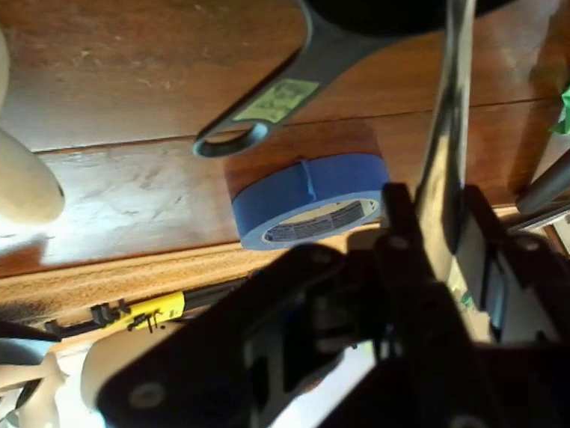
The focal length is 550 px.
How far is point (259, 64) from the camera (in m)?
0.21
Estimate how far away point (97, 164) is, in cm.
25.1
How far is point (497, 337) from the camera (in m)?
0.13
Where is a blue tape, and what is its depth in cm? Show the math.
Position in the image: (336, 182)
Edge pixels: (235, 219), (388, 179)
Apparent span = sqrt((388 - 235)^2 + (219 - 179)^2) = 158 px
Real span ≈ 10.0 cm
Depth = focal length * real span / apparent span = 550 * 10.0 / 158 = 34.8 cm
